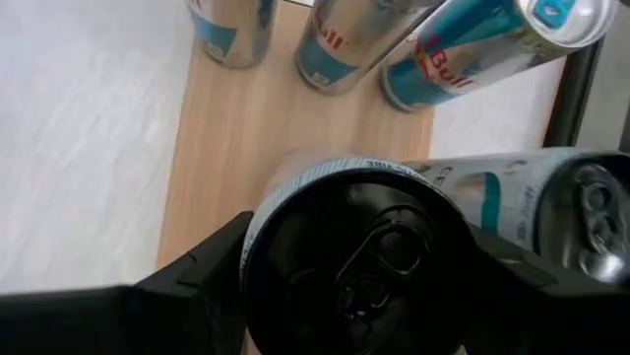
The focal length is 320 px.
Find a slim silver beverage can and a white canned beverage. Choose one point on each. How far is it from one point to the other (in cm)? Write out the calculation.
Slim silver beverage can: at (355, 30), depth ≈ 15.2 cm
White canned beverage: at (357, 230), depth ≈ 7.4 cm
Gap in the image plane ≈ 8.3 cm
Depth gap = 15.2 - 7.4 = 7.8 cm
Distance = √(gap in the image plane² + depth gap²) = √(8.3² + 7.8²) = 11.4 cm
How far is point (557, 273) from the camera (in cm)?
6.4
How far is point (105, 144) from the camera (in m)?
0.256
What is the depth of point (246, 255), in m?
0.076
